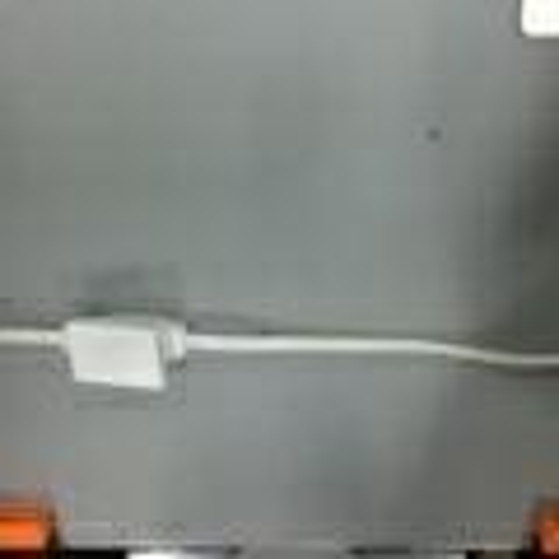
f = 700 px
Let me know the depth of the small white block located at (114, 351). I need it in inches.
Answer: 12.7 in.
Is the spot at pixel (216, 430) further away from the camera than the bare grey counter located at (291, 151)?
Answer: Yep.
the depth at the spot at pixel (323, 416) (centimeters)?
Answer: 36.4 cm.
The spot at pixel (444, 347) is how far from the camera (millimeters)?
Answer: 343 mm.
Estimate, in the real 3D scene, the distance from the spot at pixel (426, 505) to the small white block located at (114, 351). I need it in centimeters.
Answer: 18.7 cm.
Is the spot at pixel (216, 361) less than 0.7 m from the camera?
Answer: Yep.
